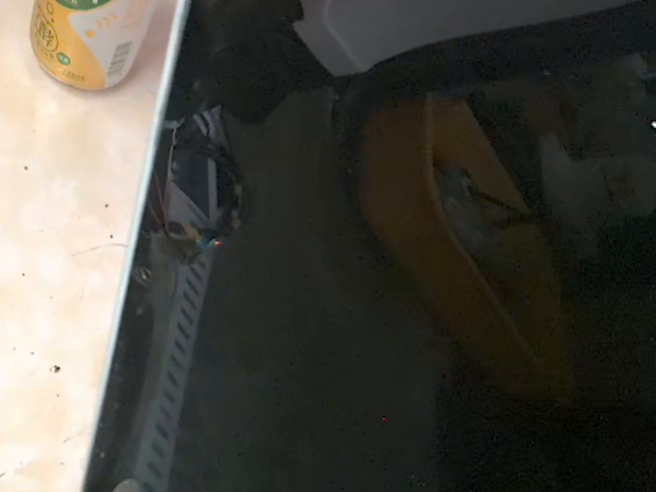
- lens-to-point (4, 303) distance (cm): 30
- range to point (146, 7) (cm): 32
- camera range to point (35, 391) (cm): 29
- point (4, 174) camera range (cm): 32
- point (32, 347) z distance from camera (cm): 30
- point (7, 217) z distance from camera (cm): 32
- sensor-to-point (39, 186) distance (cm): 33
